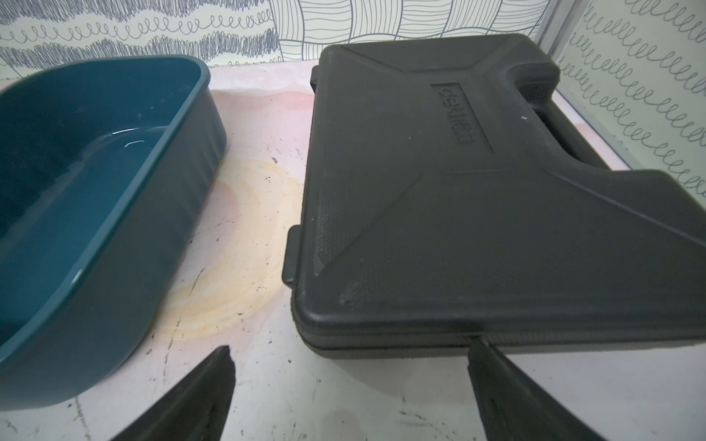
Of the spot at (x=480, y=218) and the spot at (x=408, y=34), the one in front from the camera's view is the spot at (x=480, y=218).
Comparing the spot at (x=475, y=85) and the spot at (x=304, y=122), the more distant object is the spot at (x=304, y=122).
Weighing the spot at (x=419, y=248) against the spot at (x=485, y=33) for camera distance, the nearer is the spot at (x=419, y=248).
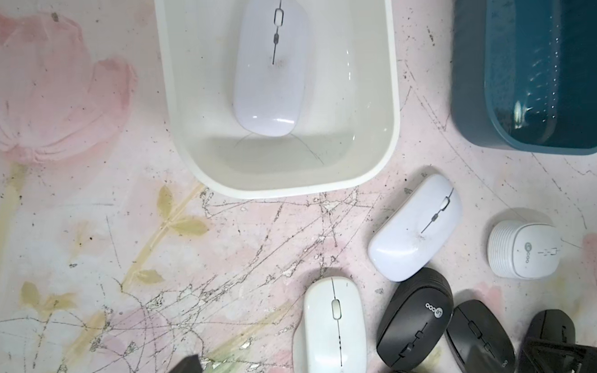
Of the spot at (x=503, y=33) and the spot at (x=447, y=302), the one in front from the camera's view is the spot at (x=447, y=302).
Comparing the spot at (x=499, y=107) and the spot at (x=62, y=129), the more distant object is the spot at (x=499, y=107).
